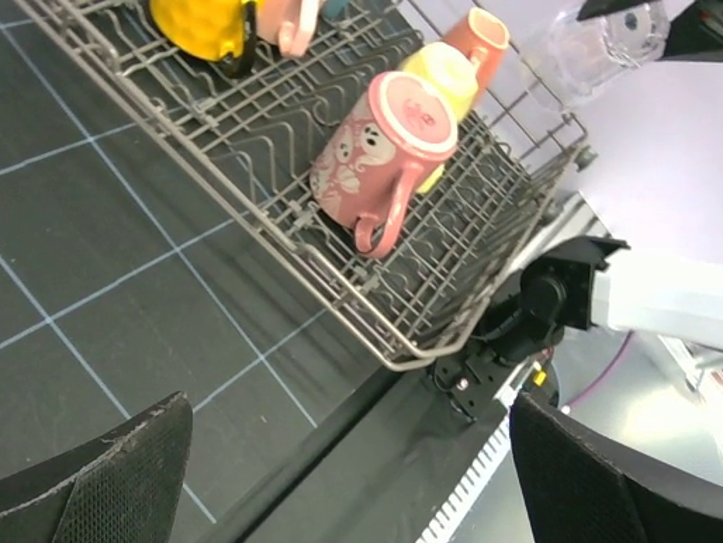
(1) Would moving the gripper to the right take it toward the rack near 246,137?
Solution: No.
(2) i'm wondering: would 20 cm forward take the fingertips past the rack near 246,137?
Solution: No.
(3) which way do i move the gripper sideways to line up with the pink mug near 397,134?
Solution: Right.
